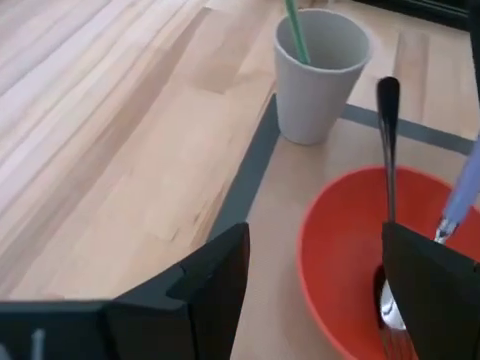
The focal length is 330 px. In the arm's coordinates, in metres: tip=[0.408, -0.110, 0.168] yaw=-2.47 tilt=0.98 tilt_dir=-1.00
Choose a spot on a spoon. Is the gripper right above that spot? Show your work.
Spoon: at (390, 190)
Going straight down, the gripper lands at: (270, 337)
Error right in the picture ≈ 0.080 m
Error up in the picture ≈ 0.089 m
Picture right, in the arm's axes = (cos(yaw), sin(yaw)) = (cos(-2.47), sin(-2.47)) = (-0.783, -0.622)
Picture up, in the arm's axes = (-sin(yaw), cos(yaw)) = (0.622, -0.783)
Move = error right · picture right + error up · picture up = 0.080 · (-0.783, -0.622) + 0.089 · (0.622, -0.783) = (-0.007, -0.119) m
Target = tip + move = (0.408, -0.110) + (-0.007, -0.119) = (0.401, -0.229) m
Distance to move = √((-0.007)² + (-0.119)²) = 0.119 m
Lined up (within 0.02 m)? 0.119 ≥ 0.02, so no
